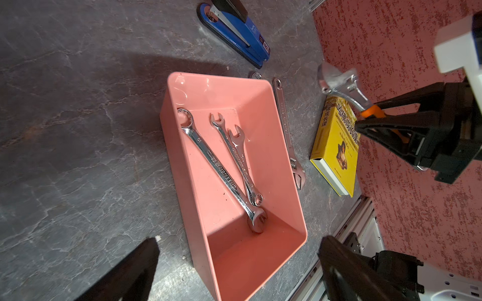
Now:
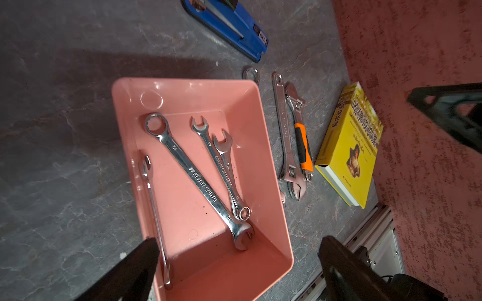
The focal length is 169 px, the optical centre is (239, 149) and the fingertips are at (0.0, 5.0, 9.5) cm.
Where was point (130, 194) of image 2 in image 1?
[162, 181]
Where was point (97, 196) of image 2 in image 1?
[133, 182]
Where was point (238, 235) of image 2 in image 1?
[254, 219]
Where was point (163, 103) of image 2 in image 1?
[187, 100]
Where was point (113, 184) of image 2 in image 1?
[147, 172]
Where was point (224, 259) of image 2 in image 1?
[243, 242]
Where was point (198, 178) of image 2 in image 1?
[219, 167]
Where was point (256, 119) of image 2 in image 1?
[269, 114]
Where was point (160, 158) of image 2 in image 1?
[186, 149]
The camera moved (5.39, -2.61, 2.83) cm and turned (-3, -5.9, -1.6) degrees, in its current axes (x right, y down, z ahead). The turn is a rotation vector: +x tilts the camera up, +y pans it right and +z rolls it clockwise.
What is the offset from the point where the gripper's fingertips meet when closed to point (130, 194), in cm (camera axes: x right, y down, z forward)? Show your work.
Same point in image 1: (162, 181)
Lens distortion: small
Corrected for the turn = (162, 181) rotated by (3, 5.9, 1.6) degrees = (182, 169)
Parallax in x = 182 - 130 = 52 px
Pixels from centre = 182 - 239 = -57 px
Depth = (focal length · move right - pixels from centre · move ahead) / parallax = (169 · 5.39 - (-57) · 2.83) / 52 = (910.91 - (-161.31)) / 52 = 1072.22 / 52 = 20.6 cm
Right of the camera ≈ -13.3 cm
Down from the camera ≈ 5.1 cm
Offset = (right, down, depth) - fingertips = (-13.3, 5.1, 20.6) - (0.0, 5.0, 9.5) = (-13.3, 0.1, 11.1) cm
Would closing now pinch that exact spot? no
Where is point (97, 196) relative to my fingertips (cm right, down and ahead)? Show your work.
Same point in image 1: (133, 182)
Lens distortion: small
Corrected for the turn = (133, 182) rotated by (3, 5.9, 1.6) degrees = (156, 169)
Parallax in x = 156 - 97 = 59 px
Pixels from centre = 156 - 239 = -83 px
Depth = (focal length · move right - pixels from centre · move ahead) / parallax = (169 · 5.39 - (-83) · 2.83) / 59 = (910.91 - (-234.89)) / 59 = 1145.8 / 59 = 19.4 cm
Right of the camera ≈ -16.3 cm
Down from the camera ≈ 5.1 cm
Offset = (right, down, depth) - fingertips = (-16.3, 5.1, 19.4) - (0.0, 5.0, 9.5) = (-16.3, 0.1, 9.9) cm
Would closing now pinch that exact spot? no
